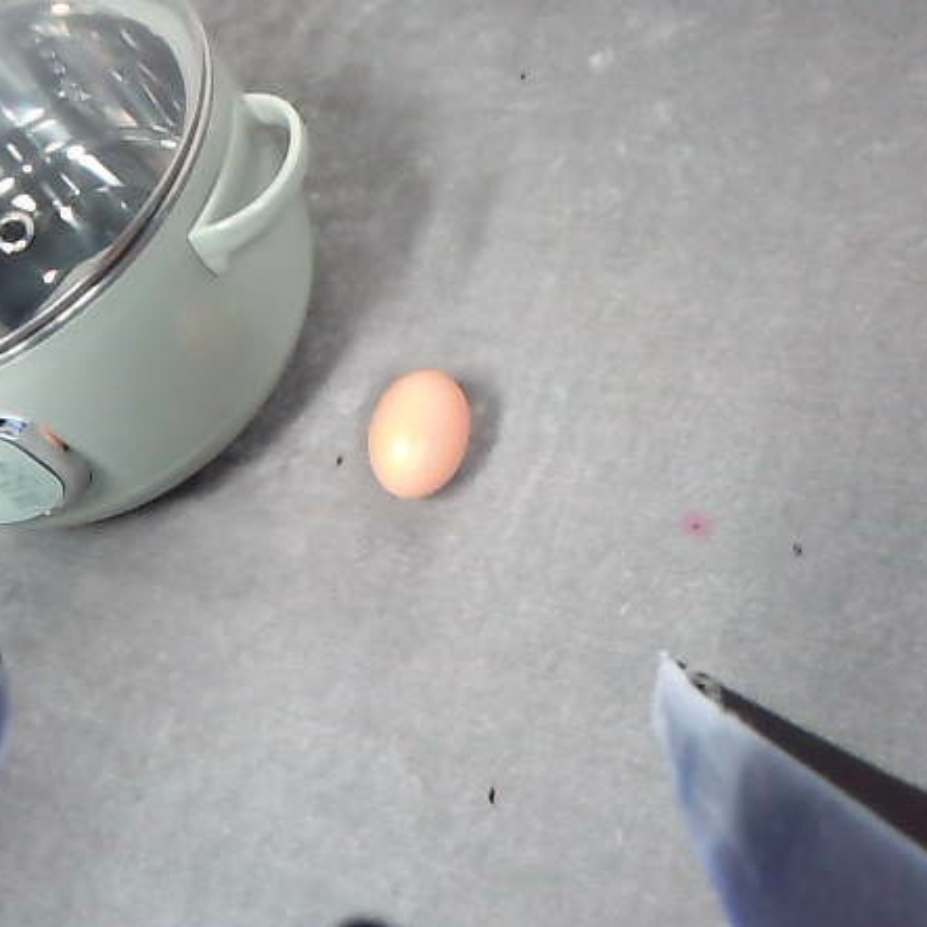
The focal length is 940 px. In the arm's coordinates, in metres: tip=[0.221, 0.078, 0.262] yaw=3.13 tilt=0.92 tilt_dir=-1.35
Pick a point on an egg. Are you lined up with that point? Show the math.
Egg: at (419, 434)
Spot straight below the gripper: (551, 922)
Error right in the image ≈ -0.032 m
Error up in the image ≈ 0.180 m
Image right, in the arm's axes = (cos(yaw), sin(yaw)) = (cos(3.13), sin(3.13)) = (-1.000, 0.012)
Image up, in the arm's axes = (-sin(yaw), cos(yaw)) = (-0.012, -1.000)
Move = error right × image right + error up × image up = -0.032 × (-1.000, 0.012) + 0.180 × (-0.012, -1.000) = (0.030, -0.180) m
Target = tip + move = (0.221, 0.078) + (0.030, -0.180) = (0.251, -0.102) m
Length of the move = √(0.030² + (-0.180)²) = 0.182 m
Lined up (within 0.02 m)? 0.182 ≥ 0.02, so no
